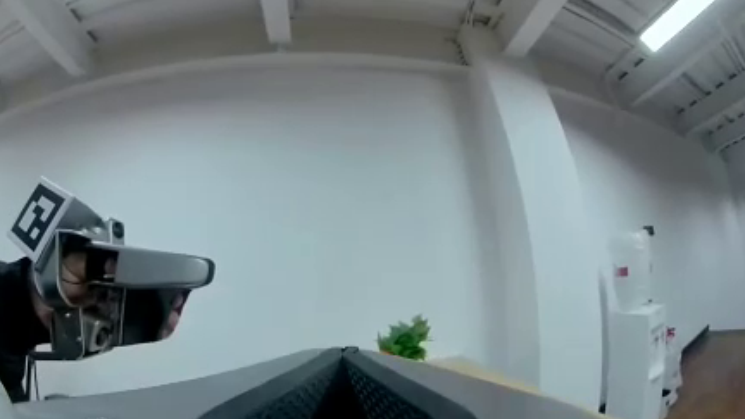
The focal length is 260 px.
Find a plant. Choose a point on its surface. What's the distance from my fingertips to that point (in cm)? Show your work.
Where the fingertips would meet: pixel (326, 342), depth ≈ 10.7 cm
Plant: pixel (400, 340), depth ≈ 93.1 cm
Forward = object depth − fingertip depth = 93.1 − 10.7 = 82.4 cm
Right of the fingertips ≈ 22.9 cm
Down from the fingertips ≈ 40.8 cm
Straight-line distance = √(forward² + right² + down²) = √(82.4² + 22.9² + 40.8²) = 94.8 cm
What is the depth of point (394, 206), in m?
1.668
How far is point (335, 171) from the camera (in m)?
1.711
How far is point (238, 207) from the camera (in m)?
1.611
